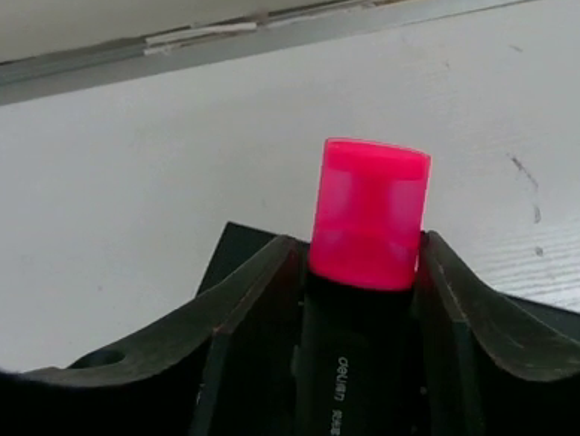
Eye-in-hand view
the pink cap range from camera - 0.13m
